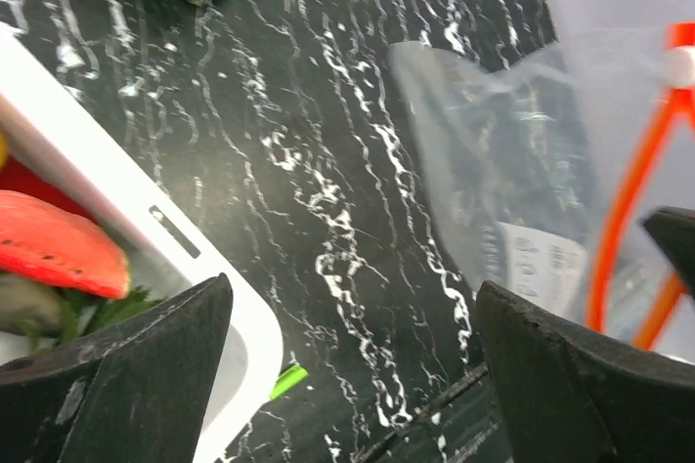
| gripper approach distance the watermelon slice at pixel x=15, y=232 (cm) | 7 |
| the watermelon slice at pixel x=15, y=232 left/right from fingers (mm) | 189 to the left |
